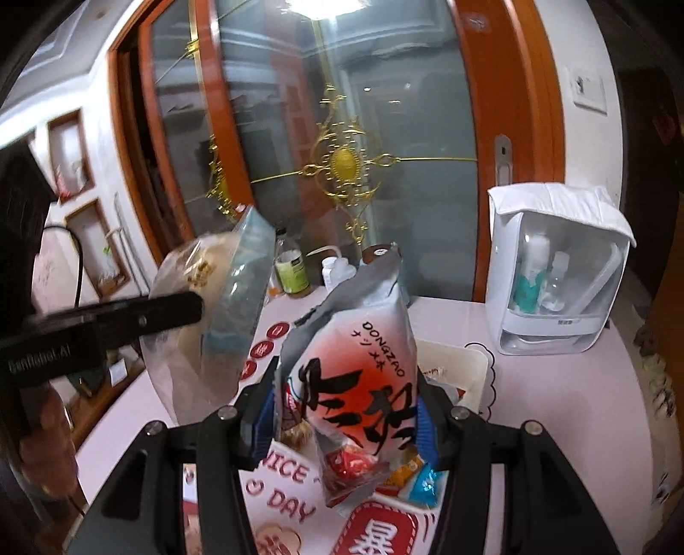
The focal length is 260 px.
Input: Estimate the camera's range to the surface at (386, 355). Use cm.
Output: 9.4 centimeters
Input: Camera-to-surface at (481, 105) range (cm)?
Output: 35.0 centimeters
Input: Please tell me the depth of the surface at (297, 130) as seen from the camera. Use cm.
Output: 54.5 centimeters
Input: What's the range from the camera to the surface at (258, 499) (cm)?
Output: 28.1 centimeters
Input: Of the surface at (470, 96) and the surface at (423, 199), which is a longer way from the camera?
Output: The surface at (423, 199)
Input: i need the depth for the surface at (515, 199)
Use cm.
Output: 29.8 centimeters
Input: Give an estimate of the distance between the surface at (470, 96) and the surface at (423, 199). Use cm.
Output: 26.0 centimeters
